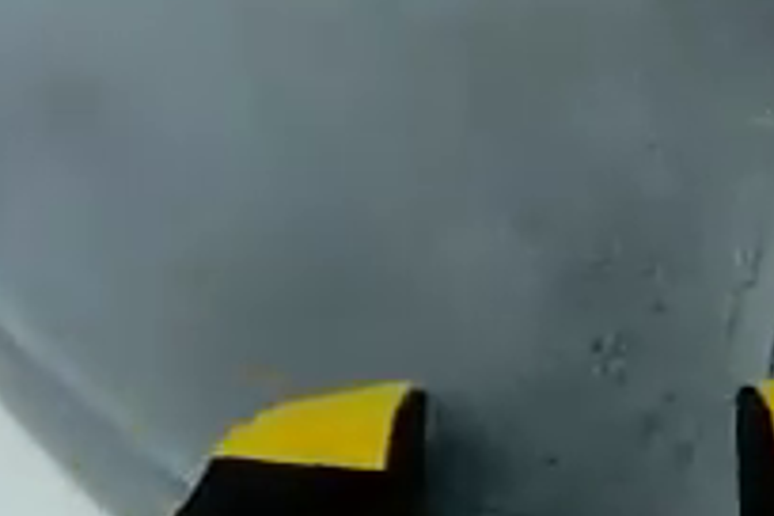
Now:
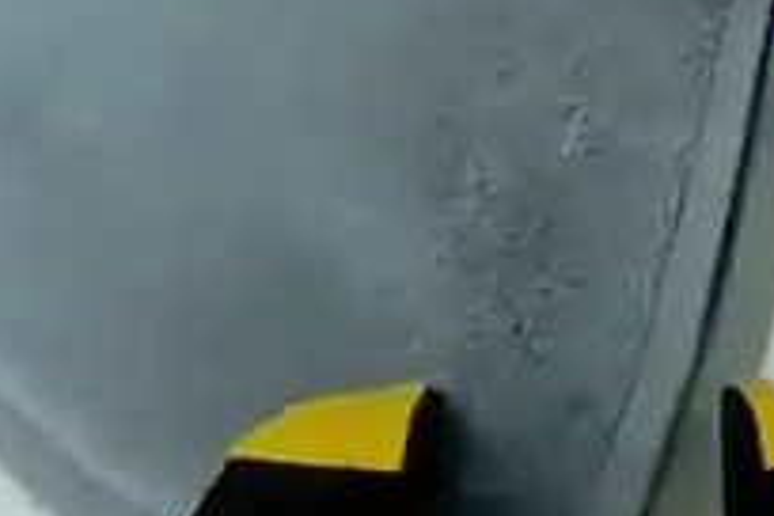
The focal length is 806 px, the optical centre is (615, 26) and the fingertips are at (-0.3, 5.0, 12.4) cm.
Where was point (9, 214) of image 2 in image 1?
[55, 186]
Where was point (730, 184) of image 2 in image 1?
out of view
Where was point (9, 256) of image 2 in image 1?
[55, 227]
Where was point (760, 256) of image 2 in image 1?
out of view
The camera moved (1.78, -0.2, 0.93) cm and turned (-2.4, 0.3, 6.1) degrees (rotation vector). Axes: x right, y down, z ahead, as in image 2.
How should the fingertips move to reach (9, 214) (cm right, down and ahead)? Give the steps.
In image 1: (55, 186)
Lens distortion: too large to triangulate
Depth: about 14.8 cm
Right of the camera: about -14.5 cm
Down from the camera: about 4.5 cm
From the fingertips = (right, down, depth) - fingertips = (-14.5, 4.5, 14.8) - (-0.3, 5.0, 12.4) = (-14.2, -0.5, 2.4) cm
Would the fingertips close on that exact spot? no
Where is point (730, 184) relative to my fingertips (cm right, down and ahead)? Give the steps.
In image 1: out of view, so can't triangulate
Depth: about 14.5 cm
Right of the camera = (x - centre x) * depth / focal length = (730 - 615) * 14.5 / 806 = 2.1 cm
Down from the camera = (y - centre y) * depth / focal length = (184 - 26) * 14.5 / 806 = 2.8 cm
From the fingertips = (right, down, depth) - fingertips = (2.1, 2.8, 14.5) - (-0.3, 5.0, 12.4) = (2.4, -2.2, 2.1) cm
Would the fingertips close on that exact spot? no
